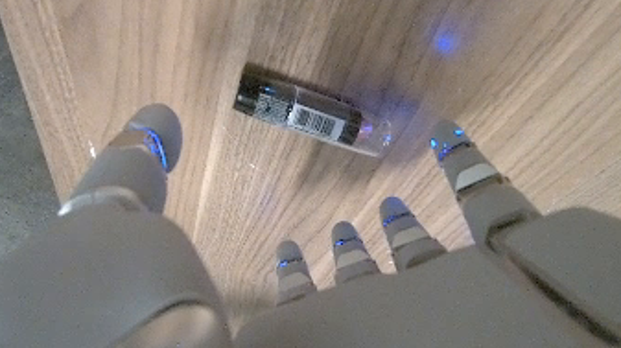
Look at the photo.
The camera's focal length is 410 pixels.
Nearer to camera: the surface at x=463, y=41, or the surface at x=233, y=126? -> The surface at x=463, y=41.
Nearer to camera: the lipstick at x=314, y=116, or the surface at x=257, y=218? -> The lipstick at x=314, y=116.
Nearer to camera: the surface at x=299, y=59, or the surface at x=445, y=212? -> The surface at x=299, y=59.
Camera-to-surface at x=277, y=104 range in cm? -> 18.4 centimeters.
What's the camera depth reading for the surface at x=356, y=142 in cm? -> 19.9 centimeters.
